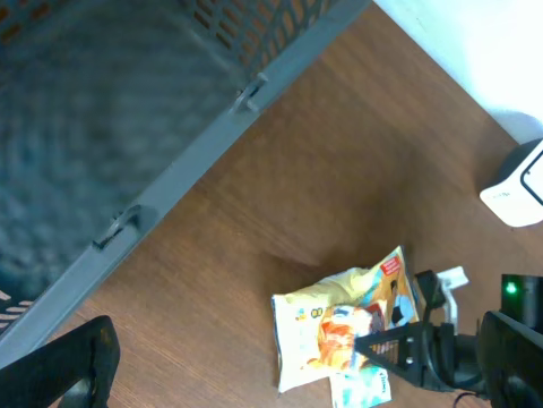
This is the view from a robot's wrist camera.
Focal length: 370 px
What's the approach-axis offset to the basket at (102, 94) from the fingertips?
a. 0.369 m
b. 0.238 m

a. 0.369 m

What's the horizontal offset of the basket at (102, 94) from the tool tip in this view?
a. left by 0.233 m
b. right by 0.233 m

a. left by 0.233 m

